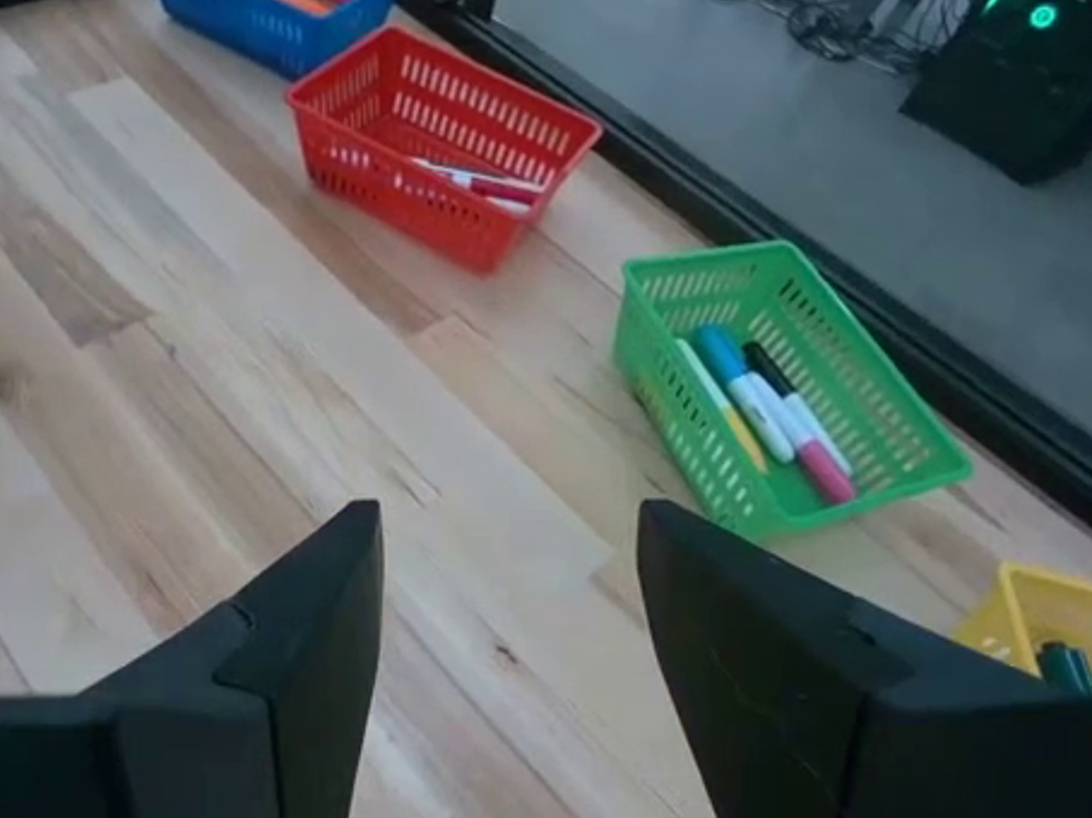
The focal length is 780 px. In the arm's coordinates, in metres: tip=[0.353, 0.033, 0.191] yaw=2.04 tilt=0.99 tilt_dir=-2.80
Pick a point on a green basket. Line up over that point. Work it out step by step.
Green basket: pixel (751, 289)
Where the gripper would land: (351, 780)
Error right in the picture ≈ 0.205 m
Error up in the picture ≈ 0.252 m
Picture right, in the arm's axes = (cos(yaw), sin(yaw)) = (cos(2.04), sin(2.04)) = (-0.452, 0.892)
Picture up, in the arm's axes = (-sin(yaw), cos(yaw)) = (-0.892, -0.452)
Move = error right × picture right + error up × picture up = 0.205 × (-0.452, 0.892) + 0.252 × (-0.892, -0.452) = (-0.317, 0.069) m
New position = tip + move = (0.353, 0.033) + (-0.317, 0.069) = (0.036, 0.102) m
Distance to move = √((-0.317)² + 0.069²) = 0.324 m
Lined up before the move (within 0.02 m)? 0.324 ≥ 0.02, so no
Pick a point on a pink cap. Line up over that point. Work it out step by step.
Pink cap: pixel (814, 458)
Where the gripper would land: (351, 780)
Error right in the picture ≈ 0.220 m
Error up in the picture ≈ 0.152 m
Picture right, in the arm's axes = (cos(yaw), sin(yaw)) = (cos(2.04), sin(2.04)) = (-0.452, 0.892)
Picture up, in the arm's axes = (-sin(yaw), cos(yaw)) = (-0.892, -0.452)
Move = error right × picture right + error up × picture up = 0.220 × (-0.452, 0.892) + 0.152 × (-0.892, -0.452) = (-0.235, 0.128) m
New position = tip + move = (0.353, 0.033) + (-0.235, 0.128) = (0.118, 0.161) m
Distance to move = √((-0.235)² + 0.128²) = 0.268 m
Lined up before the move (within 0.02 m)? 0.268 ≥ 0.02, so no
